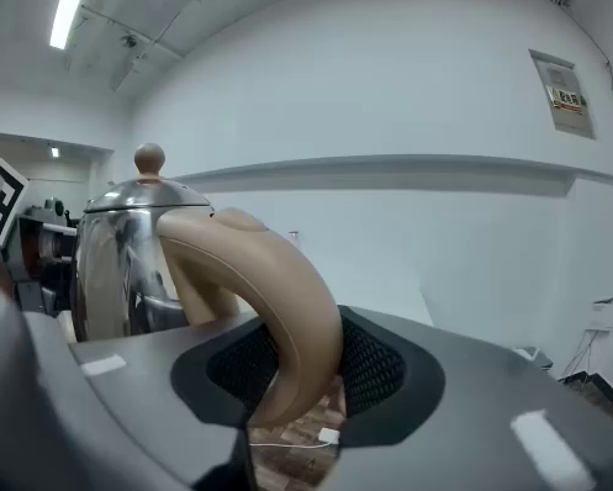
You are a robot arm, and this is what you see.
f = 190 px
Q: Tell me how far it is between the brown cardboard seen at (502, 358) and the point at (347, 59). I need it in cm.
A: brown cardboard not found
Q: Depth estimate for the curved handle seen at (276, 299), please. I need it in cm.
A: 8.3
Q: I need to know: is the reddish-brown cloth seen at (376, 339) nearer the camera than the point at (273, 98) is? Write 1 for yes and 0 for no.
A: can't see any reddish-brown cloth
